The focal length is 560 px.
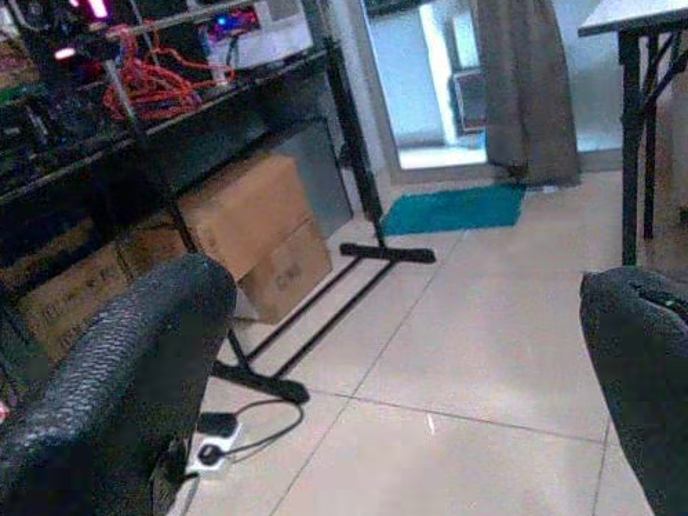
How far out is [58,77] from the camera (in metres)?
1.30

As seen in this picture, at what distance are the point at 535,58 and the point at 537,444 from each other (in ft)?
3.51

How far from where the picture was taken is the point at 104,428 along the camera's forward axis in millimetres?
61

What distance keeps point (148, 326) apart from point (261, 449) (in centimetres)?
117.5

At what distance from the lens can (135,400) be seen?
6.5 centimetres

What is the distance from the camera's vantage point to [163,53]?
45.56 inches

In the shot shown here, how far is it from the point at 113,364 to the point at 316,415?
3.891 ft

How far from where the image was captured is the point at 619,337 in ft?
0.27

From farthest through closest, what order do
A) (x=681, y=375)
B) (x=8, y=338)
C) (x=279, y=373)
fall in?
(x=279, y=373) > (x=8, y=338) > (x=681, y=375)

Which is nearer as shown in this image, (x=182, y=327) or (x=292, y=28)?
(x=182, y=327)

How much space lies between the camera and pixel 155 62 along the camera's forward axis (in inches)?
44.88

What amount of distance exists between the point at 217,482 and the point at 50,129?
2.709 ft

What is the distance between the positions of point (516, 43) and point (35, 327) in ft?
4.72

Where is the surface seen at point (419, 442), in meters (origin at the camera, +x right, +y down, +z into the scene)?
(0.146, 0.351, 1.070)

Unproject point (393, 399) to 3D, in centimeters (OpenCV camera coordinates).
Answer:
(10.6, 29.8, 118.4)

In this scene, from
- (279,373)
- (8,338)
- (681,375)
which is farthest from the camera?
(279,373)

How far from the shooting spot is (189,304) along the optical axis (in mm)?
77

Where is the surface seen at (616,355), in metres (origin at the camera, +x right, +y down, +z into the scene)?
(0.041, 0.015, 0.083)

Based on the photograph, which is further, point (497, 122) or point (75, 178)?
point (497, 122)

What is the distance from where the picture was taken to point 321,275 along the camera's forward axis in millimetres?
1675

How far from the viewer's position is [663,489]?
7.5 cm

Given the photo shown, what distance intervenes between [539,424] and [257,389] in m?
0.64
